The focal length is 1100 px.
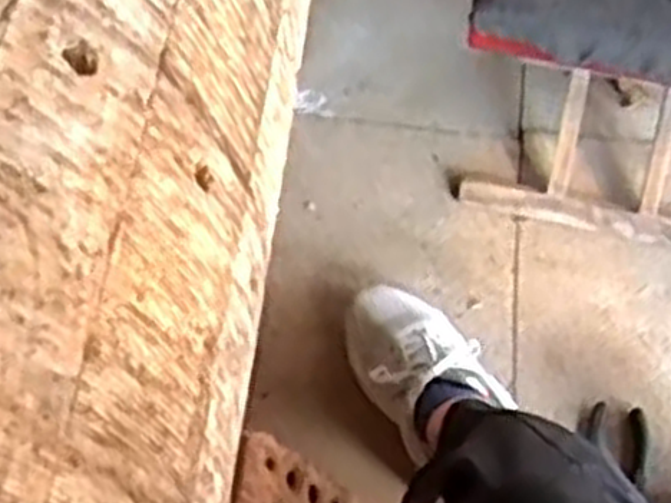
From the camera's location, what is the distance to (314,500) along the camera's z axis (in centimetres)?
81.3

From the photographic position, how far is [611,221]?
111.2 cm

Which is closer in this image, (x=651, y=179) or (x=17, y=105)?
(x=17, y=105)

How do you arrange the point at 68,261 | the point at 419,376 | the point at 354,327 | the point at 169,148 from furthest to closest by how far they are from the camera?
the point at 354,327, the point at 419,376, the point at 169,148, the point at 68,261

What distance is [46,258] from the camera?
445mm

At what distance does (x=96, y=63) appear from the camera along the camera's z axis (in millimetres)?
500

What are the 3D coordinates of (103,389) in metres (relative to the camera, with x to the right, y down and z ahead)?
(-0.092, 0.055, 0.456)

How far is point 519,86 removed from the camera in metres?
1.259

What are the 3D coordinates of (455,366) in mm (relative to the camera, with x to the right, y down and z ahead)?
(105, 100, 954)

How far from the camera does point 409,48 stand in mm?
1295

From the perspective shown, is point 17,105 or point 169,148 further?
point 169,148

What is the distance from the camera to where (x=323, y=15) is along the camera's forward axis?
127.9 cm

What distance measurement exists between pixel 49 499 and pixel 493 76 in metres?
0.957

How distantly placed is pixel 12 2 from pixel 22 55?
2.4 cm

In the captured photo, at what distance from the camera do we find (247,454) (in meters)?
0.761

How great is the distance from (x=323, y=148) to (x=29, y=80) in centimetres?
75.7

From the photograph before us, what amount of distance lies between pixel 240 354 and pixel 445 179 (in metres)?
0.607

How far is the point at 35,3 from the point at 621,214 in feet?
2.499

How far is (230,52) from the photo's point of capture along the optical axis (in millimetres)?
599

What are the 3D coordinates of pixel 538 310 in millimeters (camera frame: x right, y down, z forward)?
(202, 59, 1077)

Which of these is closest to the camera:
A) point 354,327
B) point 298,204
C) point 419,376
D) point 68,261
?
point 68,261

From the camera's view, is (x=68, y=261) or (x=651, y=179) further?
(x=651, y=179)

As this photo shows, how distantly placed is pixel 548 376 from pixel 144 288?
2.050ft
